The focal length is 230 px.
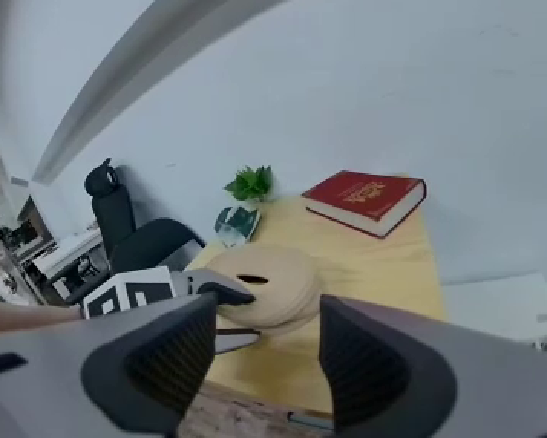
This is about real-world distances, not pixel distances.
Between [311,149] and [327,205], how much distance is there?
24.1cm

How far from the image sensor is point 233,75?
2.227 ft

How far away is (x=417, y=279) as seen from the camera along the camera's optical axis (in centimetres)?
33.7

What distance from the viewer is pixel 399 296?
32.9 centimetres

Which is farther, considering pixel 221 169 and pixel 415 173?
pixel 221 169

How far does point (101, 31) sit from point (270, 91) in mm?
730

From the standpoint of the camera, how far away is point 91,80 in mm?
748

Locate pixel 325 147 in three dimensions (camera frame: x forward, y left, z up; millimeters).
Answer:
(698, -167, 222)

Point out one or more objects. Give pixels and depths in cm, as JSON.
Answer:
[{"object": "lid", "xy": [273, 284], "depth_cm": 36.6}, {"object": "red book", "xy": [368, 198], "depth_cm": 50.7}]

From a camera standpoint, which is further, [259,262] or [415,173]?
[415,173]

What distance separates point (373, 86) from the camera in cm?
55.0

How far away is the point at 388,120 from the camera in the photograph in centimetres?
58.3

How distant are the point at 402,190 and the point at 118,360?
0.54 m

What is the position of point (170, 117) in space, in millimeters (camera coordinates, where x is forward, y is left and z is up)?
(870, 441, 426)

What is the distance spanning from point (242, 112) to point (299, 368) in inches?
29.03

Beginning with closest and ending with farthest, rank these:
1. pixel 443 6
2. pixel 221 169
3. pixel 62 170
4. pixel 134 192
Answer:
pixel 443 6, pixel 221 169, pixel 134 192, pixel 62 170

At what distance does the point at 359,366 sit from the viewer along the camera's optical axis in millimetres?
83

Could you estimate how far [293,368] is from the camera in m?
0.30
